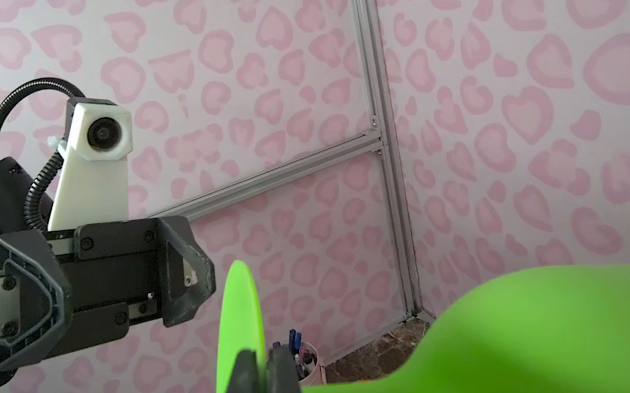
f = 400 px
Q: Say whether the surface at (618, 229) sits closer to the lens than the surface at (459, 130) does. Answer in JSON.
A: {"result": true}
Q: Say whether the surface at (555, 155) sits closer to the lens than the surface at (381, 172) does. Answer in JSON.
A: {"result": true}
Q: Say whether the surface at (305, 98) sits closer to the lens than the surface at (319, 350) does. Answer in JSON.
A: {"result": true}
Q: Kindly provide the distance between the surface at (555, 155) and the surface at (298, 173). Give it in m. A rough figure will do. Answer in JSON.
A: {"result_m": 0.40}
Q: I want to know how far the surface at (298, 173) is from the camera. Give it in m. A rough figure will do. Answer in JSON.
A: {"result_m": 0.78}
